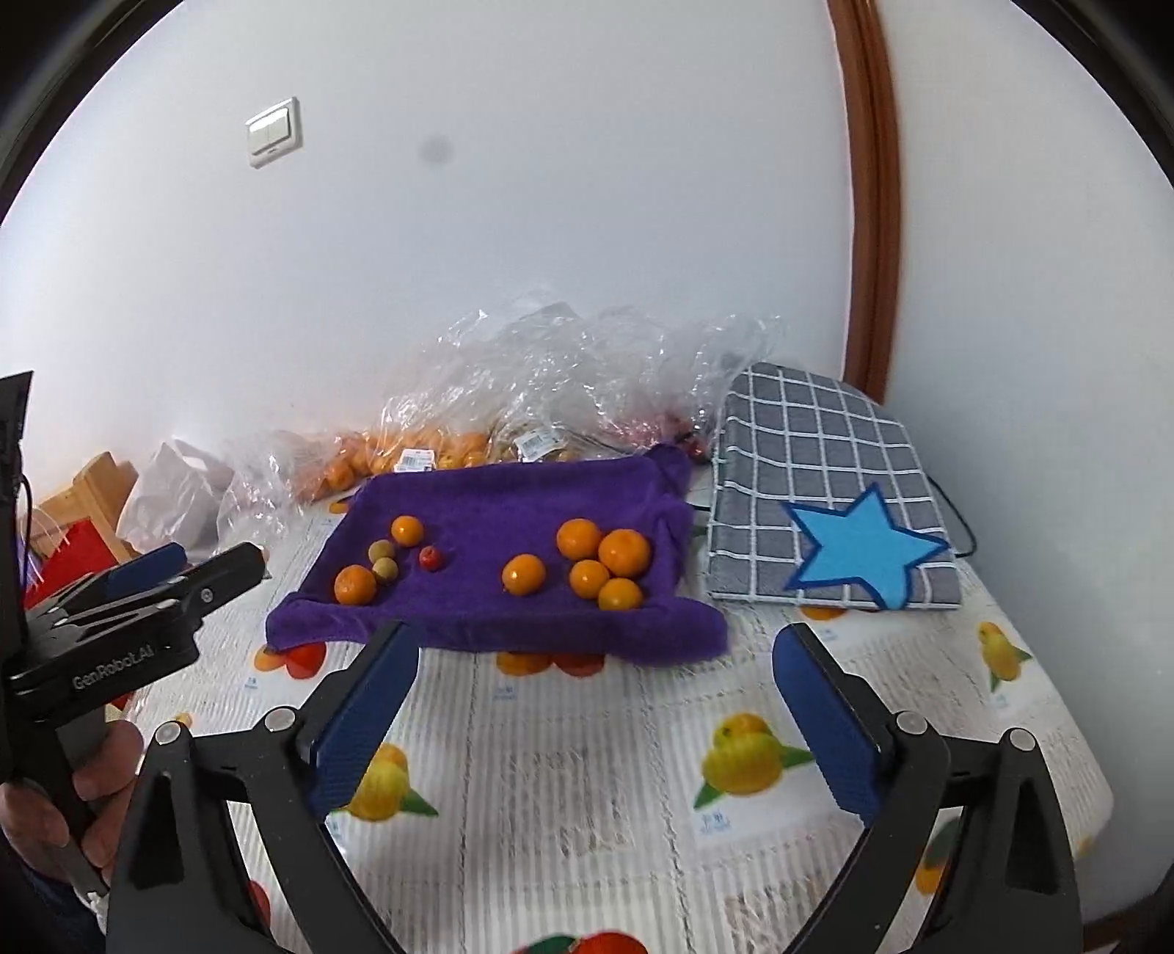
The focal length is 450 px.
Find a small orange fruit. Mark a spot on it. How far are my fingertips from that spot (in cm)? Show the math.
Where the fingertips would meet: pixel (597, 622), depth: about 12.9 cm
Small orange fruit: pixel (625, 551), depth: about 36.4 cm
Forward = object depth - fingertip depth = 36.4 - 12.9 = 23.5 cm
Right of the fingertips: about 2.5 cm
Down from the fingertips: about 0.7 cm
Total distance = sqrt(forward^2 + right^2 + down^2) = sqrt(23.5^2 + 2.5^2 + 0.7^2) = 23.6 cm
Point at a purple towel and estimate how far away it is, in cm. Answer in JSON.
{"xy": [483, 514], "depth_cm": 47.0}
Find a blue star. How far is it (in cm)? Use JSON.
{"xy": [862, 548], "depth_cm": 34.6}
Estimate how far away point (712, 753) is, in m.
0.25
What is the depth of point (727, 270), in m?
0.54
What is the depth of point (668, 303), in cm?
56.1
